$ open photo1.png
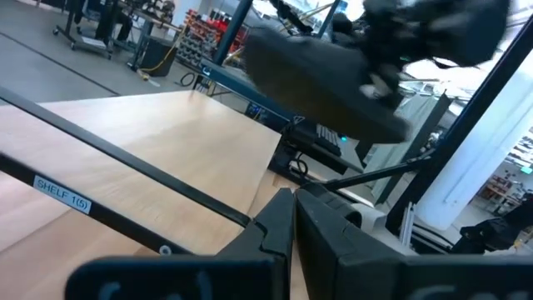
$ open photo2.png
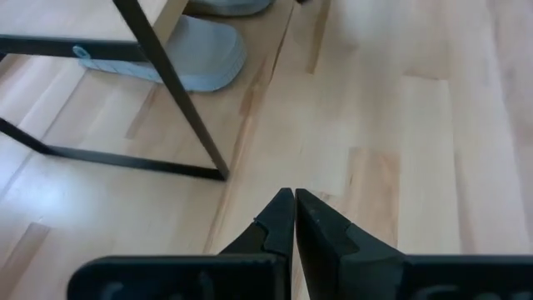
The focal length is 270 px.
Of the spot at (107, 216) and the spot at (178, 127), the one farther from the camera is the spot at (178, 127).
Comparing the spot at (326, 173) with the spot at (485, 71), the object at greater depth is the spot at (485, 71).
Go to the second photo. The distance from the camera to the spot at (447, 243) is 19.8 centimeters.
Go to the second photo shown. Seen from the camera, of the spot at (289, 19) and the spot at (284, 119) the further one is the spot at (289, 19).
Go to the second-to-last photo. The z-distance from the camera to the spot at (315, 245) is 7.3 centimeters.
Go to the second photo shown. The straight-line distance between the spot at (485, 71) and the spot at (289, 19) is 22.2 centimeters.
